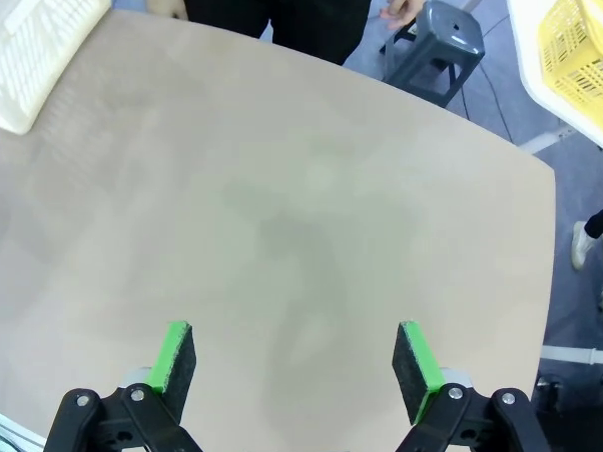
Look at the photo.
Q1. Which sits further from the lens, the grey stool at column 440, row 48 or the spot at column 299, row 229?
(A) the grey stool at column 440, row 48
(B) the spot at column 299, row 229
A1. A

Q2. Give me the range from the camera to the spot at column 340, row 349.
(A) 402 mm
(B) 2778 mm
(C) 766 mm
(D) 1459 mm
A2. A

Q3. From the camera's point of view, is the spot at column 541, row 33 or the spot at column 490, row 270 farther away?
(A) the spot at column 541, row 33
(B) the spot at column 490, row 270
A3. A

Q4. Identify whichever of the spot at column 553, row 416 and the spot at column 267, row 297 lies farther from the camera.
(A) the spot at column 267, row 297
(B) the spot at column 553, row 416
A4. B

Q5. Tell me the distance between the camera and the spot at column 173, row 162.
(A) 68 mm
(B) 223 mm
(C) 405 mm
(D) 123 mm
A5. C

